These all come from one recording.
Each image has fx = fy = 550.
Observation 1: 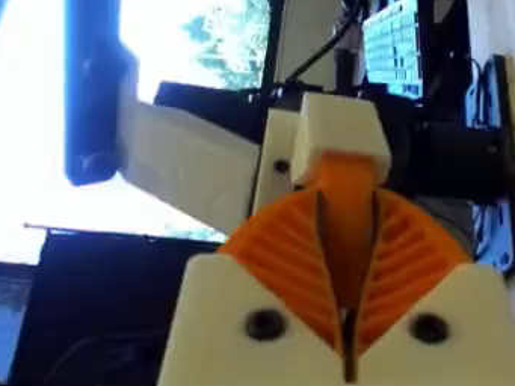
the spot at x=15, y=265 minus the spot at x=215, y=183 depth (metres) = 1.88
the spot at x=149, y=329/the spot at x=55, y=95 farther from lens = spot at x=55, y=95
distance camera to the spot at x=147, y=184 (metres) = 0.33
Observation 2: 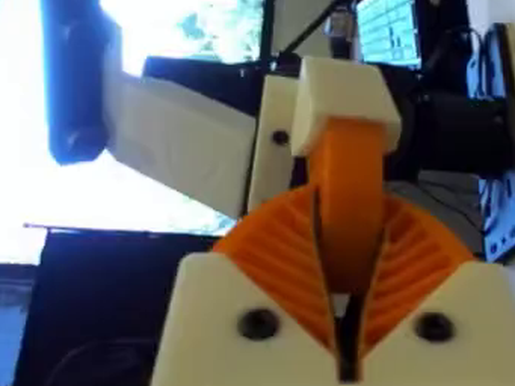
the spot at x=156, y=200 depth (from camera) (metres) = 2.42
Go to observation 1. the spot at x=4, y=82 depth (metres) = 2.53
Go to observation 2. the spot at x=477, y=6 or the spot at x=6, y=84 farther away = spot at x=6, y=84
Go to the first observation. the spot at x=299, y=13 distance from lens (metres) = 2.71
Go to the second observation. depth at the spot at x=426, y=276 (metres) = 0.13
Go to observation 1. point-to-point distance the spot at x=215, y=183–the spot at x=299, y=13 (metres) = 2.57
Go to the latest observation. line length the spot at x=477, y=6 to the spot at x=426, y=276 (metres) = 0.46
